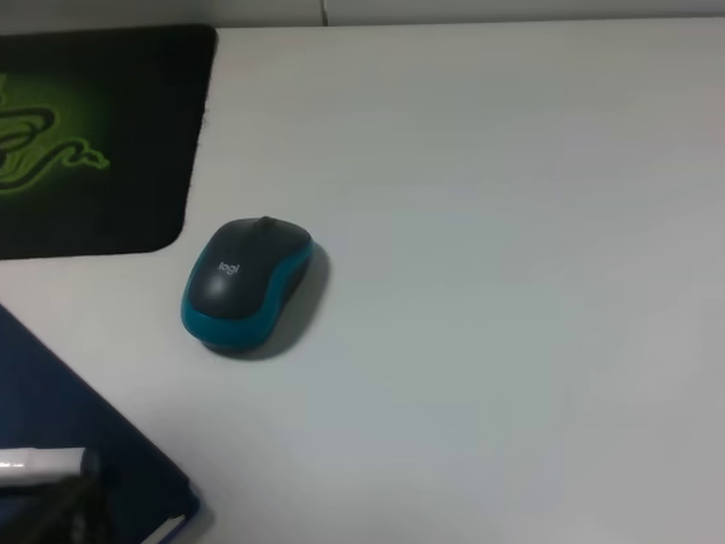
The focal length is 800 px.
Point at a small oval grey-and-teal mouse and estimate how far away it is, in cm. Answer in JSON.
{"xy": [248, 285], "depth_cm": 43.0}
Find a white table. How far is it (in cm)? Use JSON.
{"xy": [566, 267], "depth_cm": 46.6}
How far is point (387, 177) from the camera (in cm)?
51.7
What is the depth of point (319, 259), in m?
0.481
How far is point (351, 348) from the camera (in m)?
0.443
